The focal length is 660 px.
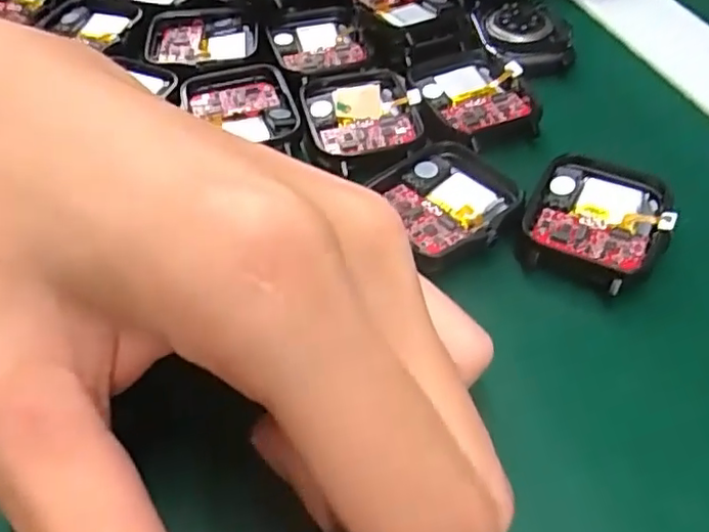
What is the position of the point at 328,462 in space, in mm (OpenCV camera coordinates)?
(-3, 26, 87)

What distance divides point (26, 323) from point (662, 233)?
0.16 m

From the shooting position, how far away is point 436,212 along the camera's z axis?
192 mm

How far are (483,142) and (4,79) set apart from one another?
0.452 feet

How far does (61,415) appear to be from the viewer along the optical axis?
0.10 m

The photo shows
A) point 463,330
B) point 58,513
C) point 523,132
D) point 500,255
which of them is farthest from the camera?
point 523,132

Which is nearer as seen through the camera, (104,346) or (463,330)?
(104,346)

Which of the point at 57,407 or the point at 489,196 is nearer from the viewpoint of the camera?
the point at 57,407

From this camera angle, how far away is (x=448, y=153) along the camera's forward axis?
20.7 centimetres

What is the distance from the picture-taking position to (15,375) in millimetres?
106

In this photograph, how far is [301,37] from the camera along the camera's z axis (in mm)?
254

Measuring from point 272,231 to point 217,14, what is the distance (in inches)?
7.66

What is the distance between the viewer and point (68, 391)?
108 mm

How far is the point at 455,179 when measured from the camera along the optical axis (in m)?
0.20

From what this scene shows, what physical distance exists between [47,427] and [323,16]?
20.2 centimetres

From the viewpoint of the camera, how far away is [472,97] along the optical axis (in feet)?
0.75

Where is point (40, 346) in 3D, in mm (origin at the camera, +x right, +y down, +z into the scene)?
(-51, 13, 107)

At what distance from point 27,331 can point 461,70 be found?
0.586 feet

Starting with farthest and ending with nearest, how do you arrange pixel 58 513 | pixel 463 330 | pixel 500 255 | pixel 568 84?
pixel 568 84, pixel 500 255, pixel 463 330, pixel 58 513

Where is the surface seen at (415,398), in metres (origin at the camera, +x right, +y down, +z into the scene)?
(0.008, 0.018, 0.091)

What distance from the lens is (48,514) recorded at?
10.0 centimetres

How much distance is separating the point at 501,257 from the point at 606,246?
0.03 metres

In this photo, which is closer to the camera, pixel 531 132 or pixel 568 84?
pixel 531 132
